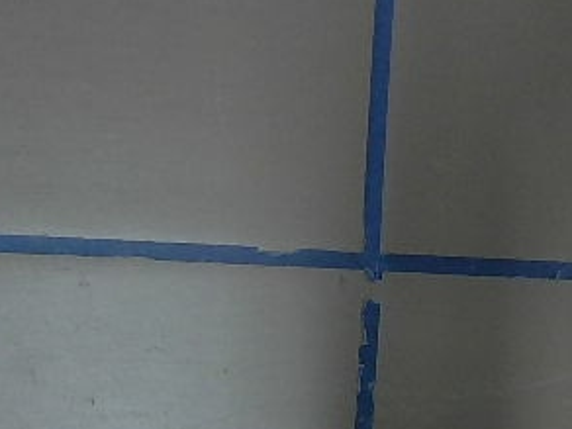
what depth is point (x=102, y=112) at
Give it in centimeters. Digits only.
49.7
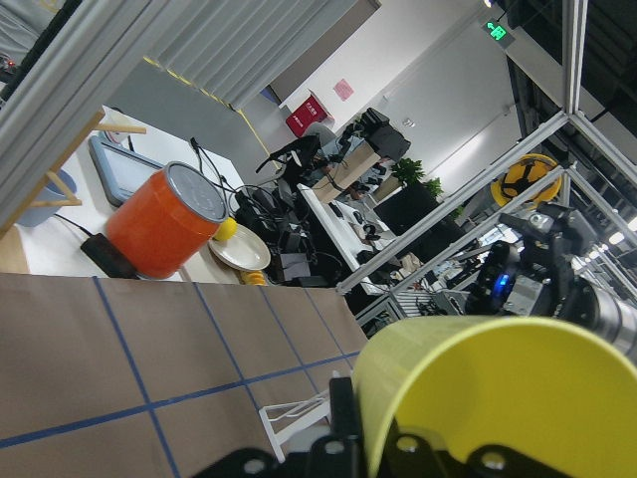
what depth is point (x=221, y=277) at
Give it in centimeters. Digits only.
121.3
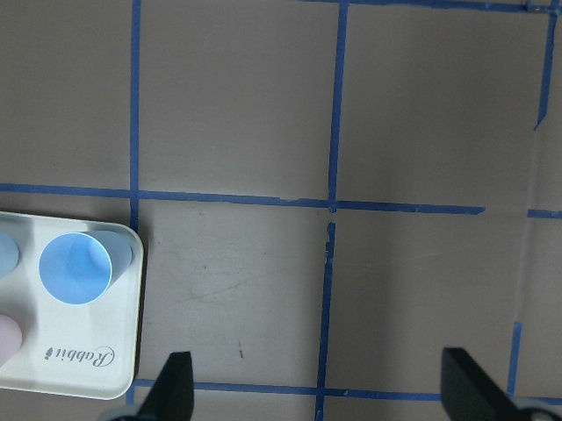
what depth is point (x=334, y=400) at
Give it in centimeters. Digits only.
52.0
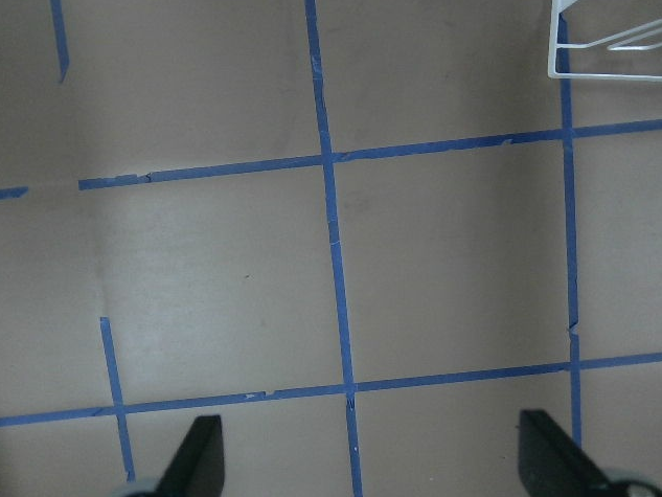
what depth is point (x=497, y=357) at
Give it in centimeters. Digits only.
50.9
